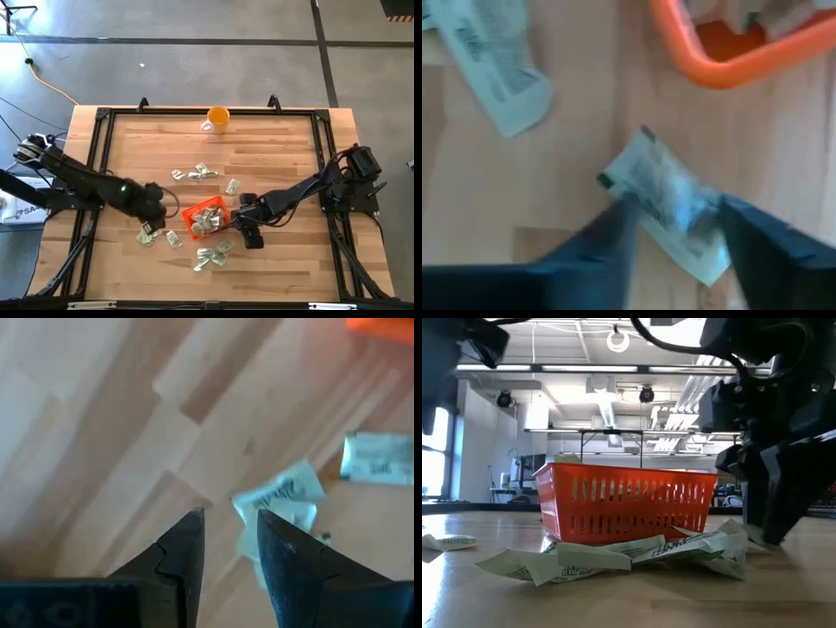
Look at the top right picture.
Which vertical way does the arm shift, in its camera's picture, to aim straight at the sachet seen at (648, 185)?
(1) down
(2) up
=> 2
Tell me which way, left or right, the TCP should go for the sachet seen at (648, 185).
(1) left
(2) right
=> 1
